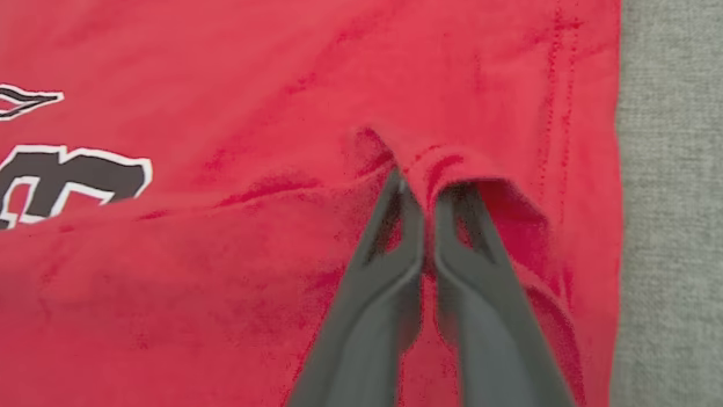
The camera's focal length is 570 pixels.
Behind pixel 444,30, at a greater camera distance, sits pixel 64,5, by 0.104 meters.
The camera's distance to pixel 218,215 comes out to 0.147 meters.
The camera is separated from pixel 709,314 by 0.113 meters.
Seen from the camera, pixel 85,50 lies at a depth of 0.254 meters.
